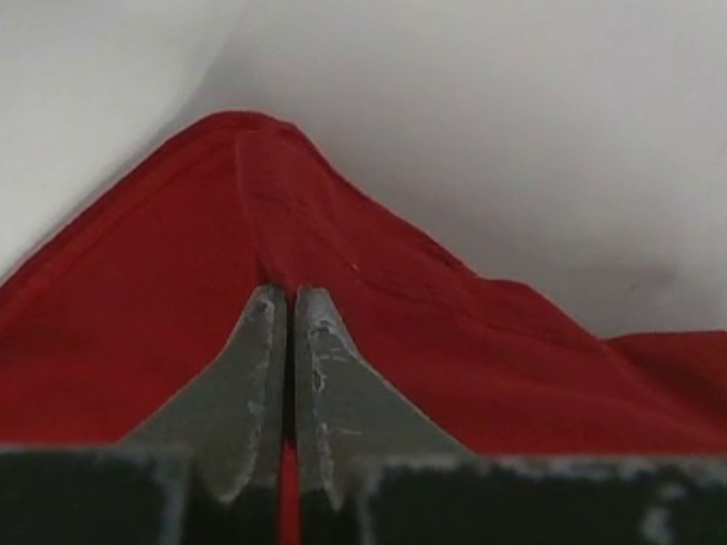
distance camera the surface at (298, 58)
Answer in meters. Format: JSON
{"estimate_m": 0.250}
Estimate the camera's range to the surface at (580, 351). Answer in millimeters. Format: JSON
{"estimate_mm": 252}
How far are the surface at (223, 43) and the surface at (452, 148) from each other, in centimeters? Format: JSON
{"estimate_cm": 7.8}
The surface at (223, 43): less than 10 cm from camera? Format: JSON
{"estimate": false}
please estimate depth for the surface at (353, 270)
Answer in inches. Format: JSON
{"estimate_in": 9.2}
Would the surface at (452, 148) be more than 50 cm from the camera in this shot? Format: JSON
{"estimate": false}
